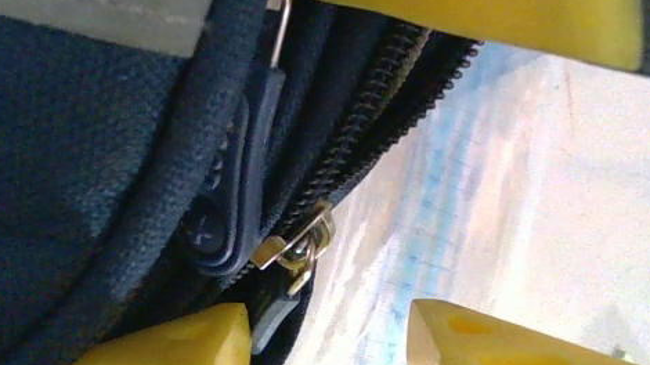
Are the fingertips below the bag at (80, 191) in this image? Yes
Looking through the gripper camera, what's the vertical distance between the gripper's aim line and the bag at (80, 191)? Up: 4.4cm
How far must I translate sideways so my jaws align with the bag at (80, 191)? Left: 2.4cm
